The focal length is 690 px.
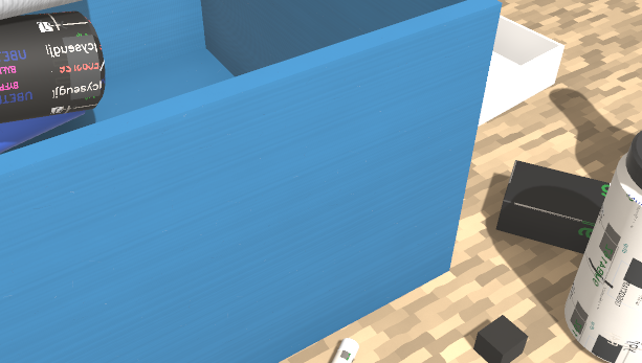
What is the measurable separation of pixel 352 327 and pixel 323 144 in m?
0.172

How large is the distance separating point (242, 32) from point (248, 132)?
13.93 inches

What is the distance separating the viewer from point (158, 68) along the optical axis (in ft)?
2.380

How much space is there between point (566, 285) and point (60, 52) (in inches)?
16.53

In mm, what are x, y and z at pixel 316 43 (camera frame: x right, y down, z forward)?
(-3, -109, 543)

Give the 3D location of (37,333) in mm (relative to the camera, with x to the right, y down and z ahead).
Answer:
(-133, 71, 325)

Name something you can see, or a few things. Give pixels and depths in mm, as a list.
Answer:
- block (500,342): 454 mm
- box (551,206): 530 mm

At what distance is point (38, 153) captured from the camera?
27.7 centimetres

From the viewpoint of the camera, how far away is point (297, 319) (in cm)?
44.5

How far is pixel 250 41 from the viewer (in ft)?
2.128

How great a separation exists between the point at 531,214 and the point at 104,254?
0.337m

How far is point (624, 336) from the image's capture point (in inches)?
17.31

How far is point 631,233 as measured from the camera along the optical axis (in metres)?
0.398

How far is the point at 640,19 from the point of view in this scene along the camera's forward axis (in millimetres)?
823

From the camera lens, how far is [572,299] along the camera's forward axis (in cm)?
47.2
